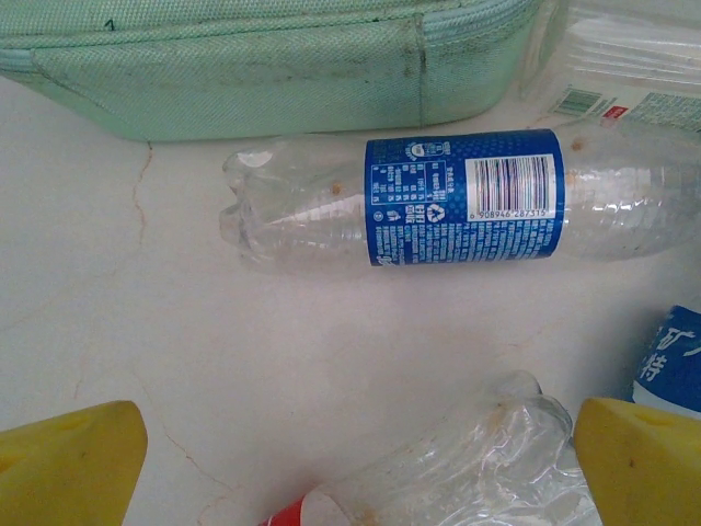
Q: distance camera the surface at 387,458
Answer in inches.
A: Somewhere near 7.5 inches.
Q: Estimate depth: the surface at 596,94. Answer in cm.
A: It's roughly 17.4 centimetres from the lens.
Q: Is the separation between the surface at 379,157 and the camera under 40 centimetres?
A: Yep.
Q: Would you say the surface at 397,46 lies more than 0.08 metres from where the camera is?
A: Yep.
